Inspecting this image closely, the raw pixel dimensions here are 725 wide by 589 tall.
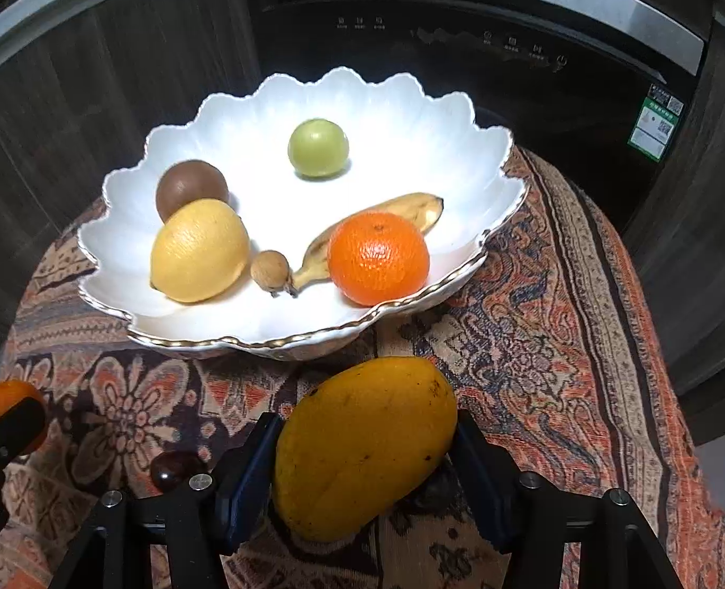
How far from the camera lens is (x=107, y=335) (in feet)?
0.600

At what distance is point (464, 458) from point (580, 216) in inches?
9.48

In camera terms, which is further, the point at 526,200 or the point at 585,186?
the point at 585,186

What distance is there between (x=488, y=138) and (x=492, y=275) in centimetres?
9.1

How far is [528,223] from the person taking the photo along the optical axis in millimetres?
221

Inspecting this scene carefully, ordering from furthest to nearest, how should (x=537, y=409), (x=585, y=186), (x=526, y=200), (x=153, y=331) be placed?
(x=585, y=186)
(x=526, y=200)
(x=537, y=409)
(x=153, y=331)

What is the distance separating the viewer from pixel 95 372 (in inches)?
6.51

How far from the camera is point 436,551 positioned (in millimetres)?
108

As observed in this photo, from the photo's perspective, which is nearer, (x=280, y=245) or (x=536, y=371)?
(x=536, y=371)

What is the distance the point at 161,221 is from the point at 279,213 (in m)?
0.094

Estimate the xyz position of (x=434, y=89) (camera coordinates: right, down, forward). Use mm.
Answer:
(89, -264, 351)

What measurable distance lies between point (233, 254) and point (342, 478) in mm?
129

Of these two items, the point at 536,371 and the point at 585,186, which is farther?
the point at 585,186

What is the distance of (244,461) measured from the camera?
78 millimetres

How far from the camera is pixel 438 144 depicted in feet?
0.732

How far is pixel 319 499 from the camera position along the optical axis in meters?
0.084

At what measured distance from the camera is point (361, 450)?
3.45 inches

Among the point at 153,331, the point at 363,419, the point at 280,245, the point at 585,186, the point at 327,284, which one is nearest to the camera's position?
the point at 363,419

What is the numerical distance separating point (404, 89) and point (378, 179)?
0.301ft

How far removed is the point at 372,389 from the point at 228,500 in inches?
2.13

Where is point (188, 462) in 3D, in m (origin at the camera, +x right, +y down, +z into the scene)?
(-0.083, 0.077, 0.124)

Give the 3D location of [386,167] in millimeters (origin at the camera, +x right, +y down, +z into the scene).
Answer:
(18, -101, 247)

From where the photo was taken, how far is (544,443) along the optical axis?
0.129m
